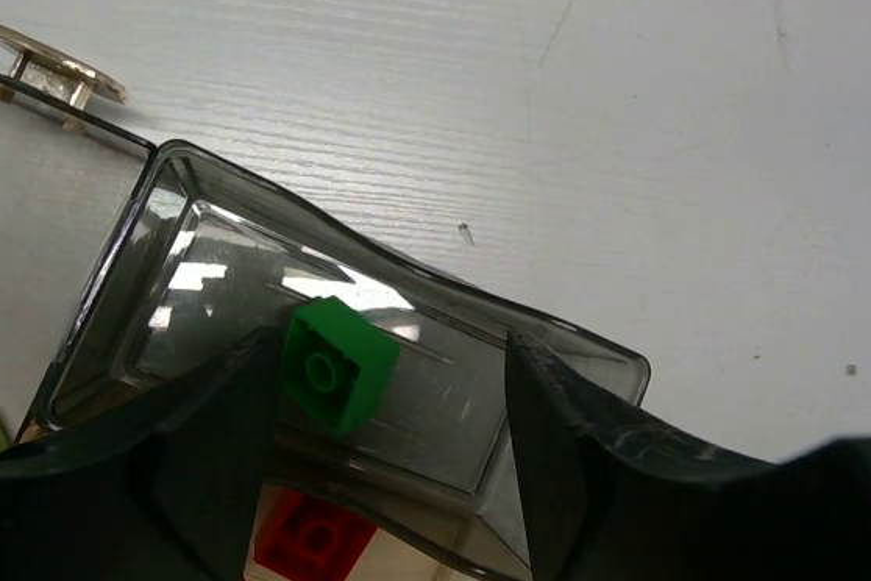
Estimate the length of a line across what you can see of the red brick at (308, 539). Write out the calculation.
Actual size ≈ 3.5 cm
Edge pixels: (265, 518), (355, 563)
Size in the image = √((355 − 265)² + (563 − 518)²) = 101 px
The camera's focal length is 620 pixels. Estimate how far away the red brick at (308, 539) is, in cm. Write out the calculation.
Depth = focal length × actual size ÷ size in the image = 620 × 3.5 ÷ 101 = 21.5 cm
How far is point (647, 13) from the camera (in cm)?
25.9
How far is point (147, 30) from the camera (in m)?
0.216
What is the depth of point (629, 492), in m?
0.062
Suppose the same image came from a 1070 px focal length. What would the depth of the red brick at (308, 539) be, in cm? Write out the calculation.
Depth = focal length × actual size ÷ size in the image = 1070 × 3.5 ÷ 101 = 37.1 cm
